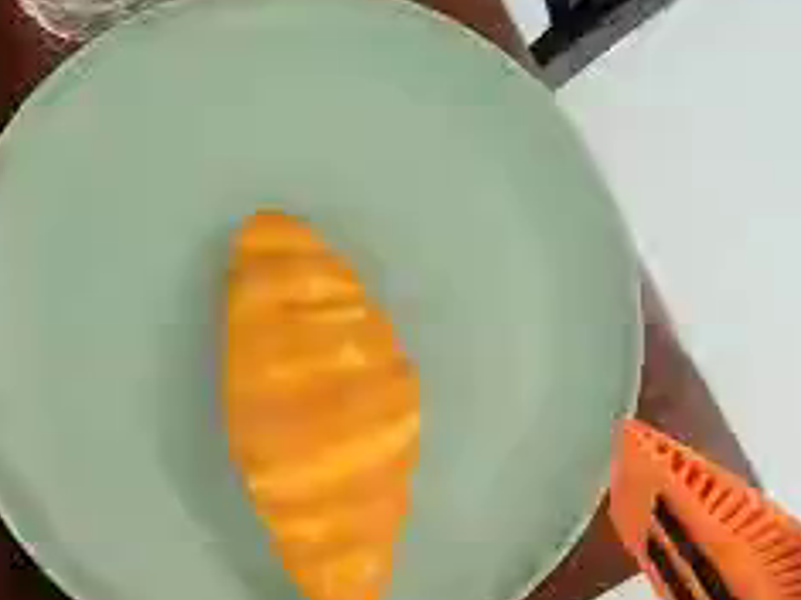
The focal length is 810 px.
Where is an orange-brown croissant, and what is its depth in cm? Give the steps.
Location: (318, 376)
Opposite edges: (226, 417), (417, 417)
Span in pixels = 417 - 226 = 191 px
Actual span ~ 6.5 cm
Depth = focal length * actual span / span in pixels = 810 * 6.5 / 191 = 27.6 cm
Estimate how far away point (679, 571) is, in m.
0.150
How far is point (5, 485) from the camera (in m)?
0.279
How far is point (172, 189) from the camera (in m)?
0.315
